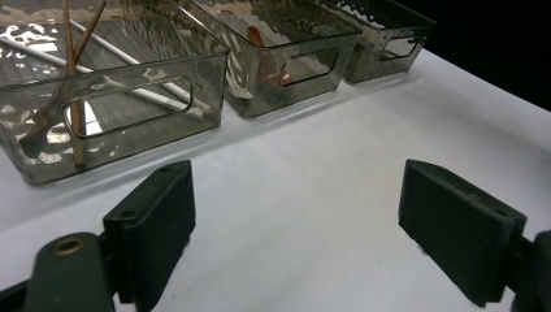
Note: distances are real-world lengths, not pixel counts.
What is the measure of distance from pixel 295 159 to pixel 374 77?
221mm

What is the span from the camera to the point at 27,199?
0.180 meters

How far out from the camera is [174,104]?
26.6 centimetres

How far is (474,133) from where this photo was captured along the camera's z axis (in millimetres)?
361

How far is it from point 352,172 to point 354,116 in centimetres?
9.3

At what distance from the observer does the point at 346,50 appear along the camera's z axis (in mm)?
312

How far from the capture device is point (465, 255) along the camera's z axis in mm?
73

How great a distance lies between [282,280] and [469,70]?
24.30 inches

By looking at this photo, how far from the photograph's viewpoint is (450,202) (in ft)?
0.251

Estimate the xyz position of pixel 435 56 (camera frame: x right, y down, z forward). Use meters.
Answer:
(0.309, -0.192, 0.538)

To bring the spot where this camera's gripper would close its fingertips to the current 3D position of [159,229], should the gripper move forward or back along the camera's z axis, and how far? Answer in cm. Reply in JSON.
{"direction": "back", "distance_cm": 4.5}

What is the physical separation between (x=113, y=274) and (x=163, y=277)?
13mm

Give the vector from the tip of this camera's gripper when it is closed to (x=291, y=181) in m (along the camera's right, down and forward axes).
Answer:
(0.004, 0.014, 0.125)

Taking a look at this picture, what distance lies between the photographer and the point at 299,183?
0.239 metres

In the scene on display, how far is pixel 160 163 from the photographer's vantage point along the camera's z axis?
0.735ft

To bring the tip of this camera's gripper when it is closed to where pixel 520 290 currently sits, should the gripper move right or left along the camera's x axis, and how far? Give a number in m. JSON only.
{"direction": "right", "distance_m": 0.045}

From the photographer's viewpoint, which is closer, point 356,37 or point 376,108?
point 356,37

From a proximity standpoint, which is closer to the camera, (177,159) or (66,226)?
(66,226)

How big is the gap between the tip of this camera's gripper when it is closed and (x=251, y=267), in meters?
0.095

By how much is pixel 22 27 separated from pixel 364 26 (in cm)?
39.3

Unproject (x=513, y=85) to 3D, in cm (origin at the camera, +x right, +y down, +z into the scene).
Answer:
(45.2, -13.5, 53.0)

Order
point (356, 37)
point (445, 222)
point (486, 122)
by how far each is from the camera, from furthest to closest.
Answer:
point (486, 122) > point (356, 37) > point (445, 222)

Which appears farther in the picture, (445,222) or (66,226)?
(66,226)

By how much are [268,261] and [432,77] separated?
0.430 metres

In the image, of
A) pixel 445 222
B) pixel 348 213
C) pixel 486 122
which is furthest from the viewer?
pixel 486 122

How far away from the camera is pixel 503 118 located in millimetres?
409

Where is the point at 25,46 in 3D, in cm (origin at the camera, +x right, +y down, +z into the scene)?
(-26.1, -11.5, 29.3)
